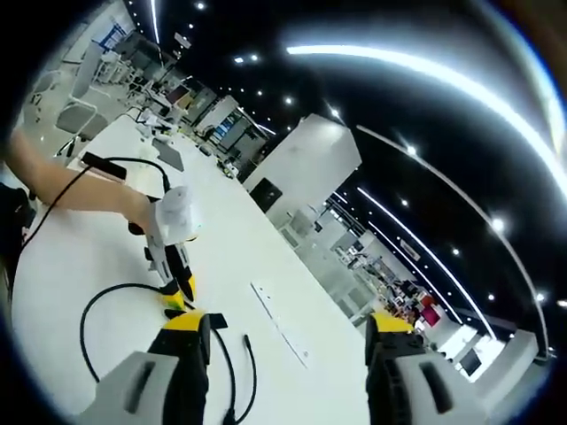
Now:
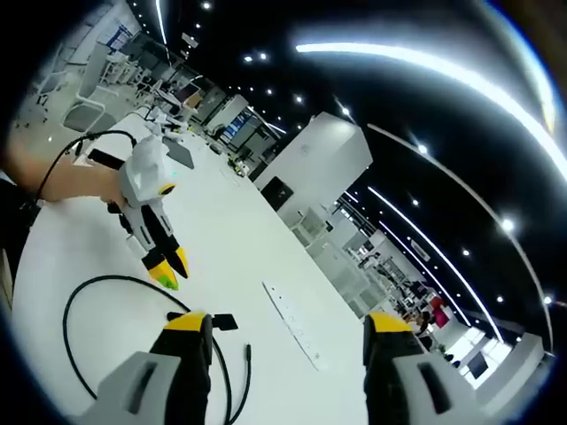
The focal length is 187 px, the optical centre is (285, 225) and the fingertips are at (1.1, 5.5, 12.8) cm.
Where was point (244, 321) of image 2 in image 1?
[234, 320]
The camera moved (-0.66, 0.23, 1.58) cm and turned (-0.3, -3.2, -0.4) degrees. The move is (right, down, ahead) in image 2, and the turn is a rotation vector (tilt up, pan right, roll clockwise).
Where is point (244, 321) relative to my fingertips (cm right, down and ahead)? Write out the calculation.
Match in image 1: (234, 320)
Lens distortion: too large to triangulate
Depth ≈ 33.6 cm
Right of the camera ≈ -8.3 cm
Down from the camera ≈ 19.6 cm
Offset = (right, down, depth) − fingertips = (-8.3, 19.6, 33.6) − (1.1, 5.5, 12.8) = (-9.4, 14.1, 20.8) cm
Is that point where the fingertips would close? no
